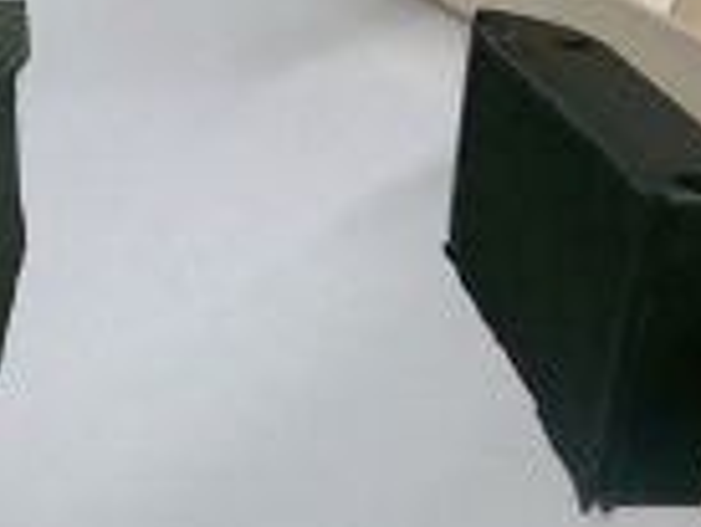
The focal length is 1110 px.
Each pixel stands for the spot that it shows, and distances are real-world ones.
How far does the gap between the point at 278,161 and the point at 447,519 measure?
14.7 cm

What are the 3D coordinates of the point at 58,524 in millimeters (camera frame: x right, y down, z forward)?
(-75, 66, 282)

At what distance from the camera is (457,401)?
13.25 inches

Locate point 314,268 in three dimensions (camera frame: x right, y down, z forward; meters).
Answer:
(-0.013, 0.001, 0.363)

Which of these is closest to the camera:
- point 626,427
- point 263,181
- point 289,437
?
point 626,427

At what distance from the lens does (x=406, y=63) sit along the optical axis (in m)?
0.455

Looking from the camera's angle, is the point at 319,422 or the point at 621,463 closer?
the point at 621,463

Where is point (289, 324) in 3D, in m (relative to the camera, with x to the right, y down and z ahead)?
(-0.020, 0.018, 0.345)

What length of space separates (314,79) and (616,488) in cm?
35.7

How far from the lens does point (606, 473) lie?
3.68 inches

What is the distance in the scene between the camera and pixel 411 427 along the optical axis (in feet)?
1.073

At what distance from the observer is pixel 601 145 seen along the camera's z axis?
90 mm

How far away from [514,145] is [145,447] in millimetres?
219

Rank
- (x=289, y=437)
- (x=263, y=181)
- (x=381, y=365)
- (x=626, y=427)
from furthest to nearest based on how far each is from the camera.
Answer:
1. (x=263, y=181)
2. (x=381, y=365)
3. (x=289, y=437)
4. (x=626, y=427)

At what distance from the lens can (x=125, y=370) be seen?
12.59 inches

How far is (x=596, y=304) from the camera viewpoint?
0.091 meters

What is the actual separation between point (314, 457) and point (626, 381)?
0.754 feet

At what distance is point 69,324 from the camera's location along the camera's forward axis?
328 mm

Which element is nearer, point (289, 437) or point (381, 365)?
point (289, 437)

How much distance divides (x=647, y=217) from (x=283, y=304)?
0.270 meters

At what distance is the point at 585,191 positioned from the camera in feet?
0.301
